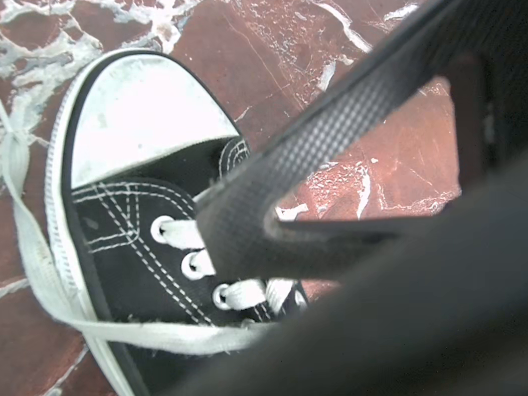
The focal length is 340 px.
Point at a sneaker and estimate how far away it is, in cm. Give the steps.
Position in the image: (145, 139)
Endpoints: (79, 75), (201, 364)
Size in pixels = √((201 - 79)² + (364 - 75)²) = 314 px
Actual size ≈ 11.1 cm
Depth = focal length × actual size / size in pixels = 340 × 11.1 / 314 = 12.0 cm
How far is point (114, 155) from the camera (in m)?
0.123
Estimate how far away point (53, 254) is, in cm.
12.4
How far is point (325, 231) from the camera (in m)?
0.070
